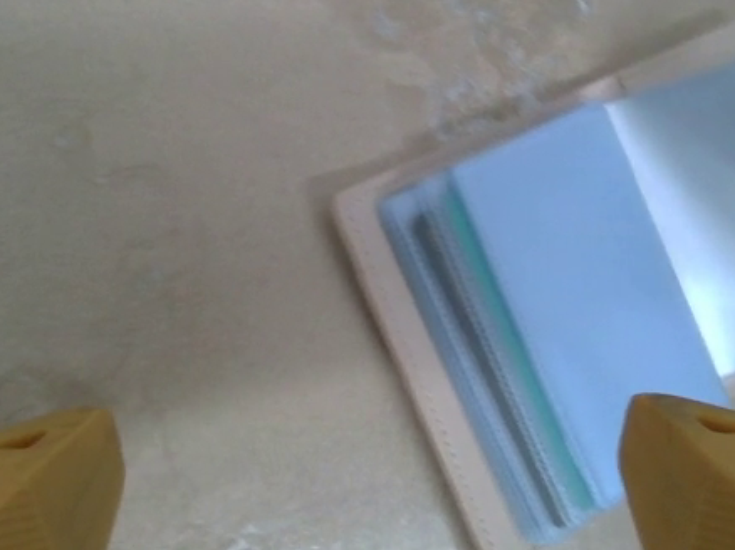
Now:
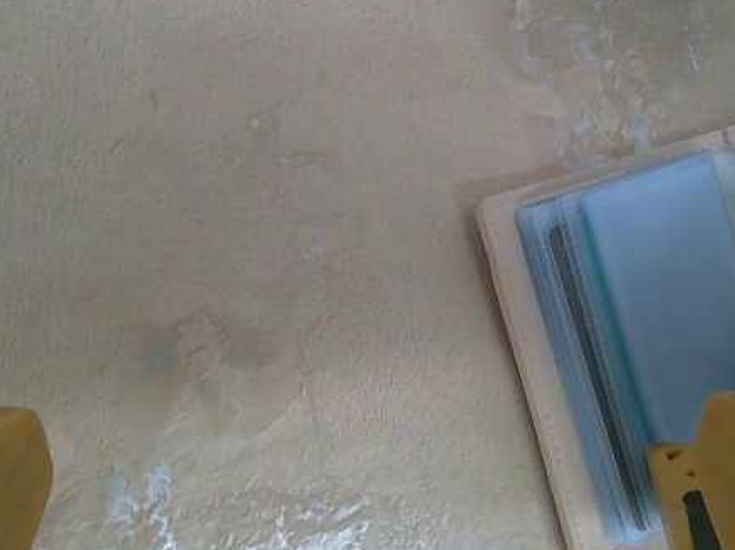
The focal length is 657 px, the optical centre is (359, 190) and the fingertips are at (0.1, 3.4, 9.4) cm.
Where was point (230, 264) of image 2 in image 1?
[49, 308]
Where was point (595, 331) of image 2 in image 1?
[482, 323]
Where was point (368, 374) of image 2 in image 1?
[229, 406]
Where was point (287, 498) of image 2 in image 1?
out of view
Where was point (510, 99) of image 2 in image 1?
[370, 72]
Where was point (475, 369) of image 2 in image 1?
[353, 380]
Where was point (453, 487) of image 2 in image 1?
[344, 510]
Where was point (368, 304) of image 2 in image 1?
[220, 327]
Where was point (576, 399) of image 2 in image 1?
[469, 399]
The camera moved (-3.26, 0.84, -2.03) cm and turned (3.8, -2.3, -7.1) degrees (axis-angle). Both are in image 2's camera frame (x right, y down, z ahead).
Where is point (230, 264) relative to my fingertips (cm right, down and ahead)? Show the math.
Same point in image 1: (49, 308)
Lens distortion: small
Corrected for the turn = (49, 308) rotated by (-3.8, 2.3, 7.1) degrees = (62, 313)
Disparity in x = 62 - 230 = -168 px
Pixels from centre = 62 - 359 = -297 px
Depth = (focal length * move right - pixels from centre * move ahead) / disparity = (657 * (-3.26) - (-297) * (-2.03)) / (-168) = (-2141.82 - 602.91) / (-168) = -2744.73 / (-168) = 16.3 cm
Right of the camera = (x - centre x) * depth / focal length = (230 - 359) * 16.3 / 657 = -3.2 cm
Down from the camera = (y - centre y) * depth / focal length = (264 - 190) * 16.3 / 657 = 1.8 cm
From the fingertips = (right, down, depth) - fingertips = (-3.2, 1.8, 16.3) - (0.1, 3.4, 9.4) = (-3.3, -1.6, 6.9) cm
Between the fingers? no
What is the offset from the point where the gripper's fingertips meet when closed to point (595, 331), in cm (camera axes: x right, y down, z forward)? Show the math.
Same point in image 1: (482, 323)
Lens distortion: small
Corrected for the turn = (482, 323) rotated by (-3.8, 2.3, 7.1) degrees = (491, 387)
Disparity in x = 491 - 595 = -104 px
Pixels from centre = 491 - 359 = 132 px
Depth = (focal length * move right - pixels from centre * move ahead) / disparity = (657 * (-3.26) - 132 * (-2.03)) / (-104) = (-2141.82 - (-267.96)) / (-104) = -1873.86 / (-104) = 18.0 cm
Right of the camera = (x - centre x) * depth / focal length = (595 - 359) * 18.0 / 657 = 6.5 cm
Down from the camera = (y - centre y) * depth / focal length = (331 - 190) * 18.0 / 657 = 3.9 cm
From the fingertips = (right, down, depth) - fingertips = (6.5, 3.9, 18.0) - (0.1, 3.4, 9.4) = (6.4, 0.5, 8.6) cm
Between the fingers? no
